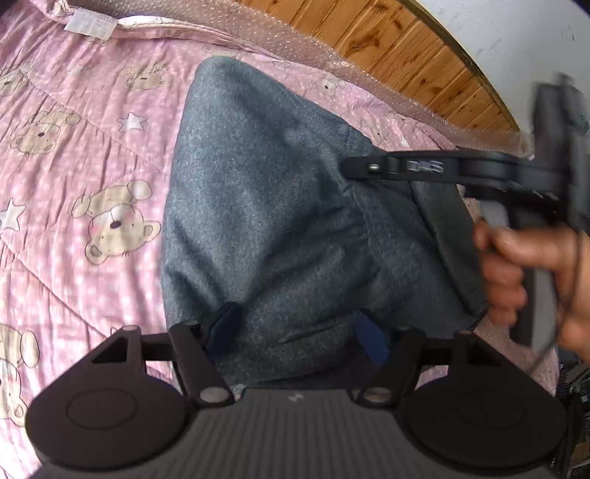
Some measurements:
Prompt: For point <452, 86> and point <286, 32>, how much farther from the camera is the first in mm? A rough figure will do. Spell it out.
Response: one hundred fifty-one millimetres

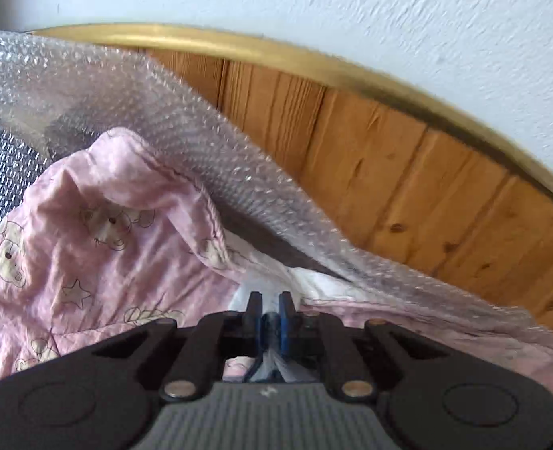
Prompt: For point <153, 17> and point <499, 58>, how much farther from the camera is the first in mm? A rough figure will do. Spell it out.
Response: forty-eight millimetres

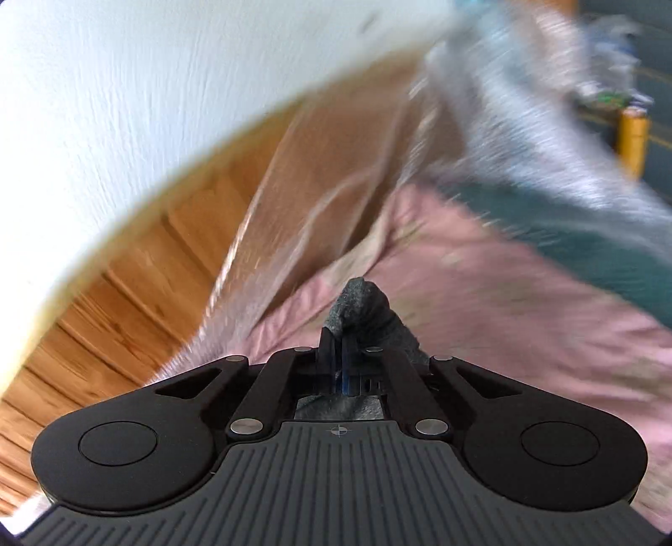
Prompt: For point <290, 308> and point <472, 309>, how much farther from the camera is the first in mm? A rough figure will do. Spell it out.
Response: seventy-six millimetres

